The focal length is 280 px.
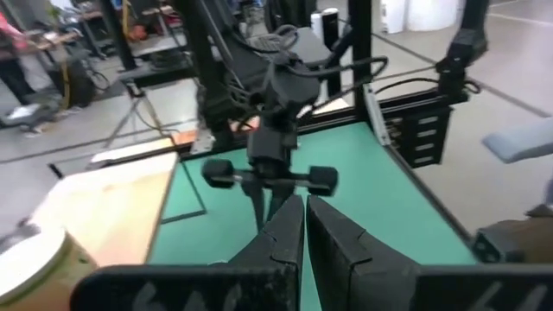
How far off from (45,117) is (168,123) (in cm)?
200.8

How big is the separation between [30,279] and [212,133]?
554mm

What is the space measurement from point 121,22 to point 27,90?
152.91 inches

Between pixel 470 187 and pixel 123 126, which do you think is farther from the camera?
pixel 123 126

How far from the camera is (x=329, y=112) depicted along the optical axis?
77.4 cm

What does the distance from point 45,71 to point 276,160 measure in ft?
15.249

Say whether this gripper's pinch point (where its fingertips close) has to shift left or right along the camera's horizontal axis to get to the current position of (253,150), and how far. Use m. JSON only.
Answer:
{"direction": "left", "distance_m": 0.041}

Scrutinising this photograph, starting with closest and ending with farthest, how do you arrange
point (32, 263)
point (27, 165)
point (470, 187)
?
point (32, 263) < point (470, 187) < point (27, 165)

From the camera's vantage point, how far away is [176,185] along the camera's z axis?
63.5cm

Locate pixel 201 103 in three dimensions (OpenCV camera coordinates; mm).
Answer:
(-176, -125, 637)

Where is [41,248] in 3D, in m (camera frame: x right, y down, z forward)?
(-0.166, 0.063, 0.193)

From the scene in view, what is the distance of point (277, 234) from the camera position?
7.2 cm

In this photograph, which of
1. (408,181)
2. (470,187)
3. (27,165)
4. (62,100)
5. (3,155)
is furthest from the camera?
(62,100)

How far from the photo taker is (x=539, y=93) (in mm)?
2241

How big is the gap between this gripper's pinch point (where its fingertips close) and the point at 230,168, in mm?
287

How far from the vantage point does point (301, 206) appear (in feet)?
0.306

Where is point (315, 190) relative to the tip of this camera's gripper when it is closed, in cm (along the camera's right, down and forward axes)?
(4.3, 2.8, 29.8)

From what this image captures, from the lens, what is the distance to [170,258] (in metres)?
0.476

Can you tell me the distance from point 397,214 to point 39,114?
4.385 m

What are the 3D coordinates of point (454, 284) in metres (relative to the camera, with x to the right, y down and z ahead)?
(0.022, 0.016, 0.035)

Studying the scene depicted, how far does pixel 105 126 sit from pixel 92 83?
4.213 ft

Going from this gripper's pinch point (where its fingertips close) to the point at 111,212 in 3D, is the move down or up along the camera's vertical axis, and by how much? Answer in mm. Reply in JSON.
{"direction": "down", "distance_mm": 53}

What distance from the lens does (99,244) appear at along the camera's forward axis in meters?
0.323

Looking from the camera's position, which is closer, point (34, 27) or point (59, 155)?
point (59, 155)

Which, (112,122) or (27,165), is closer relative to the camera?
(27,165)

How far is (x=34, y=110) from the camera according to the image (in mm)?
3449

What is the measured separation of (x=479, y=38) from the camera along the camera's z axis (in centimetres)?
63.7
